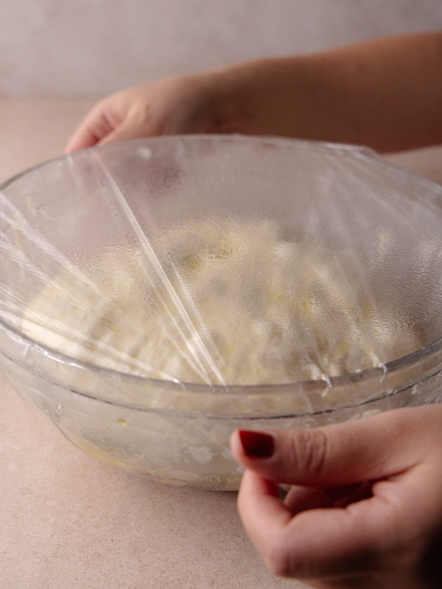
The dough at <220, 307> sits 48 centimetres from the camera.
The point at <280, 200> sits 60 centimetres from the camera.
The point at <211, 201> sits 58 centimetres from the camera.
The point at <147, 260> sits 51 centimetres from the camera.
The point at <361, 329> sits 47 centimetres from the camera.
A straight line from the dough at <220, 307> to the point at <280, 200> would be 15 centimetres long.
